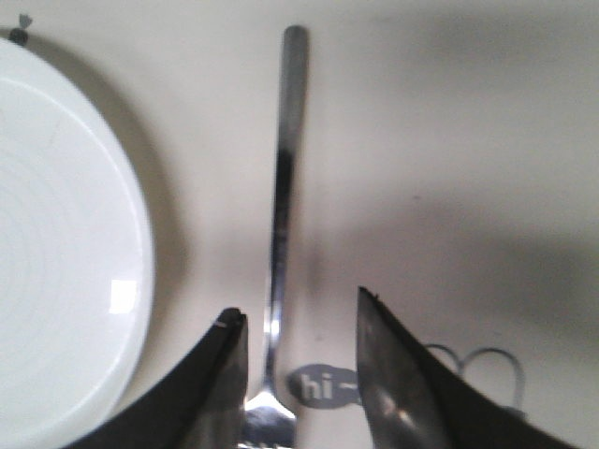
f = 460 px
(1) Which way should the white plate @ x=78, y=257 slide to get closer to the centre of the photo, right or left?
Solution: right
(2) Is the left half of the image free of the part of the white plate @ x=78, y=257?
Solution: no
